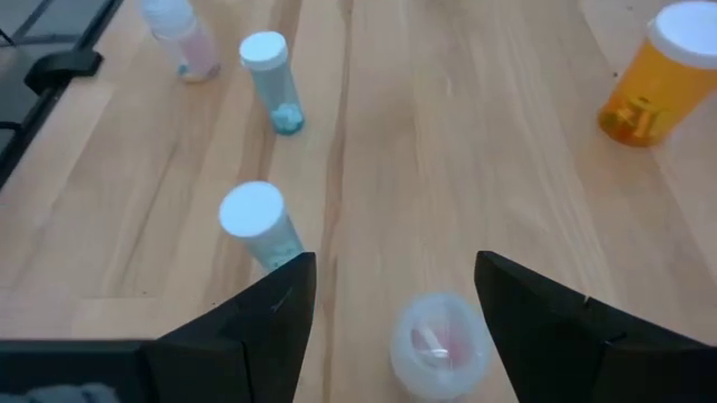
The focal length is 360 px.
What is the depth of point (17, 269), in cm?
20.9
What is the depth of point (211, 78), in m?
0.284
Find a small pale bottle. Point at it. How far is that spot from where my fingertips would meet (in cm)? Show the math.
Where the fingertips would meet: at (395, 265), depth ≈ 10.9 cm
Small pale bottle: at (180, 33), depth ≈ 24.9 cm
Forward = object depth - fingertip depth = 24.9 - 10.9 = 14.0 cm
Right of the fingertips ≈ -13.5 cm
Down from the fingertips ≈ -13.7 cm
Straight-line distance = √(forward² + right² + down²) = √(14.0² + (-13.5)² + (-13.7)²) = 23.8 cm
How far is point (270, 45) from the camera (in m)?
0.199
